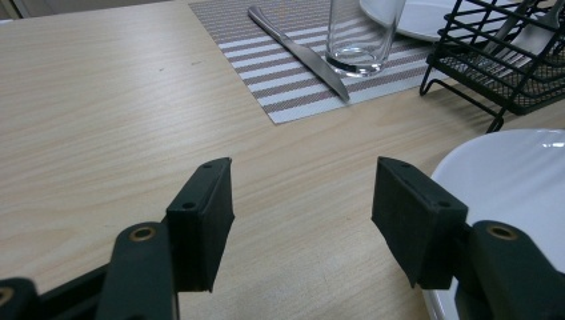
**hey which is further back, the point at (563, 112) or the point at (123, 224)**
point at (563, 112)

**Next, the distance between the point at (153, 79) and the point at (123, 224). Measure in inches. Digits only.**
5.9

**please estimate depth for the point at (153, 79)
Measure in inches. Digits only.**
10.0

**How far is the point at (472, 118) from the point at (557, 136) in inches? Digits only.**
2.2

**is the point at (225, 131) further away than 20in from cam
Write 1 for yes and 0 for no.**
0

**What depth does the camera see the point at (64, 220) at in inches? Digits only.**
6.0

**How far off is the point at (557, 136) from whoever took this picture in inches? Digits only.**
6.8

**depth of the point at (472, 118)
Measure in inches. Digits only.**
8.8

